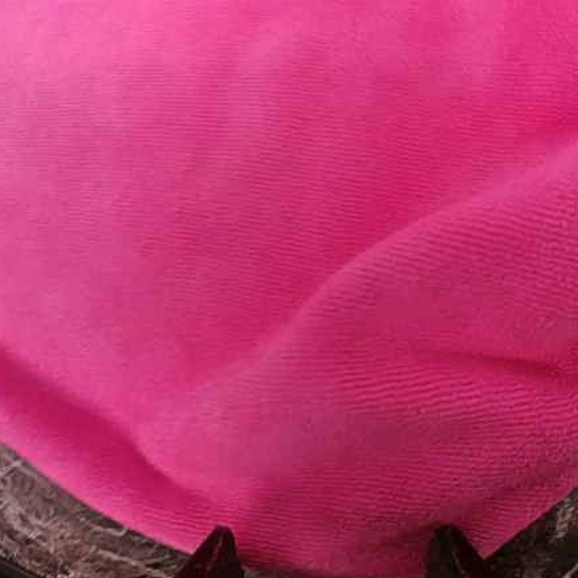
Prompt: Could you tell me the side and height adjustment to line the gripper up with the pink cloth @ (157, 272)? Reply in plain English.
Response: Approximately 45 mm left and 51 mm up.

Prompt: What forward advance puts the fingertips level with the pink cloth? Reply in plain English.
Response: Around 41 mm forward.

